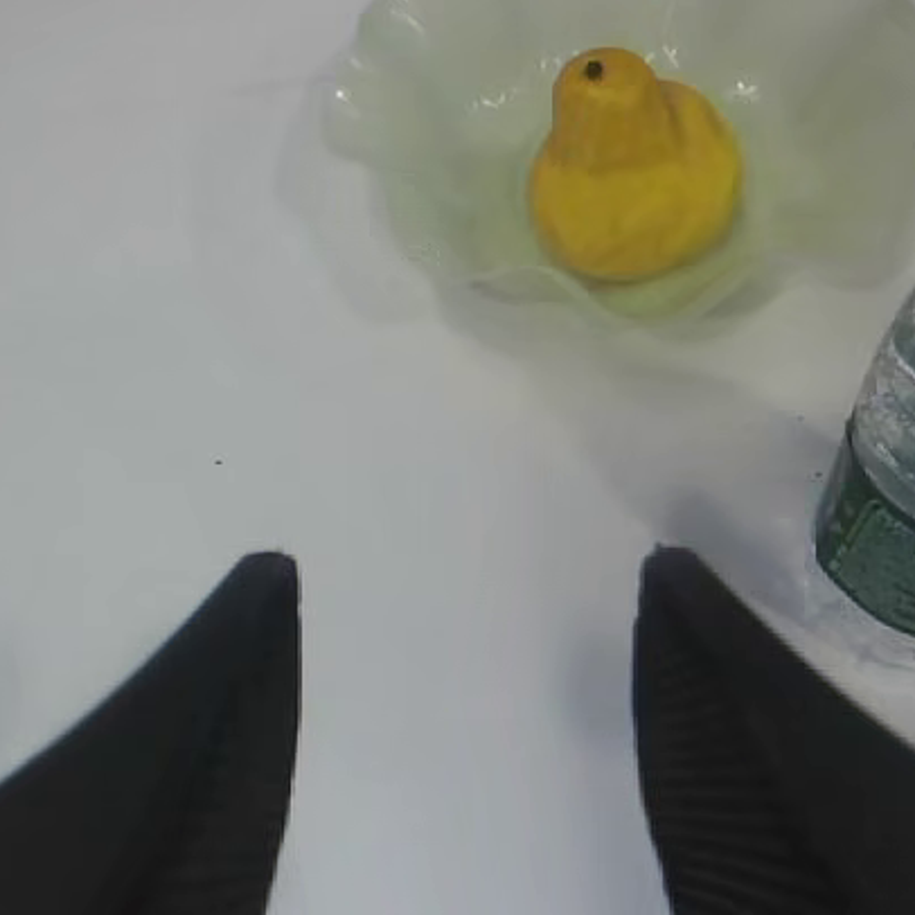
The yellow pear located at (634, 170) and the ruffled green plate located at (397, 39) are one hundred twenty-four millimetres apart.
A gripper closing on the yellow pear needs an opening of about seventy-one millimetres.
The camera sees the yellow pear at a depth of three hundred sixty-four millimetres.
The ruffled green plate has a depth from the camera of four hundred thirty-five millimetres.
